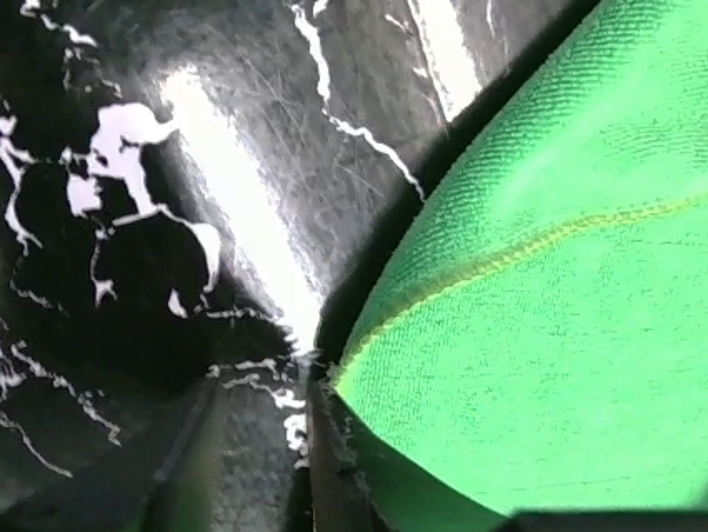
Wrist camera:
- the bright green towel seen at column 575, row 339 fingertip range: 87 mm
